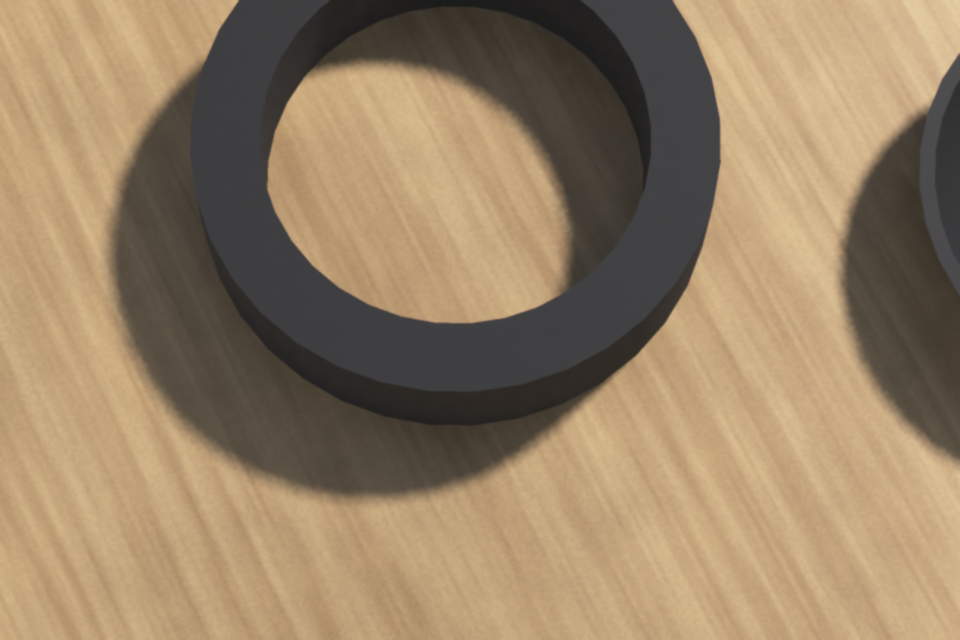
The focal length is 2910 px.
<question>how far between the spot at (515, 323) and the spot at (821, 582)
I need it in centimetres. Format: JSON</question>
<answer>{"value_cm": 7.8}</answer>
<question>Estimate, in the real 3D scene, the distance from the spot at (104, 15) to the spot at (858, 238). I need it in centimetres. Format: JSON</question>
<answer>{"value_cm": 16.0}</answer>
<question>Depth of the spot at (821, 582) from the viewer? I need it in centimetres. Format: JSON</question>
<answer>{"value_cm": 56.2}</answer>
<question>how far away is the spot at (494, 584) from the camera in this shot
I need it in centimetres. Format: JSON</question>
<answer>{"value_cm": 56.1}</answer>
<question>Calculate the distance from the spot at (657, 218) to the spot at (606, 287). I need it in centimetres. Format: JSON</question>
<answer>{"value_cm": 1.7}</answer>
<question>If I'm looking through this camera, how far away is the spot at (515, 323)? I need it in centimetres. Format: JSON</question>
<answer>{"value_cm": 55.2}</answer>
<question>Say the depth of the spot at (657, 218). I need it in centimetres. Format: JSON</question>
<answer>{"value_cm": 55.9}</answer>
